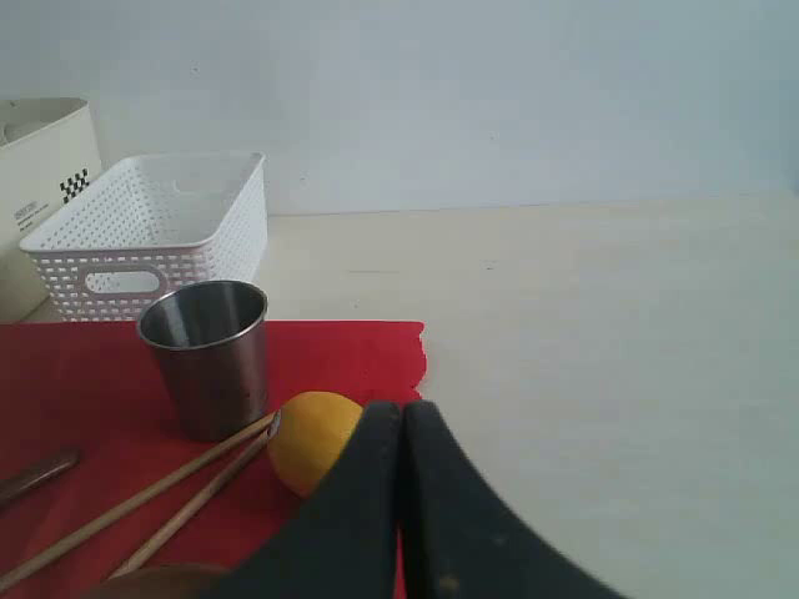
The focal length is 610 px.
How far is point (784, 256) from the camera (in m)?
0.57
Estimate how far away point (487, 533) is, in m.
0.07
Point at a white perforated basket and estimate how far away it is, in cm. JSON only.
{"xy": [170, 221], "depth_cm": 65.5}
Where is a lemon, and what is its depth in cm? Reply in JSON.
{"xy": [317, 418], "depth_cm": 32.5}
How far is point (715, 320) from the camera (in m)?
0.49
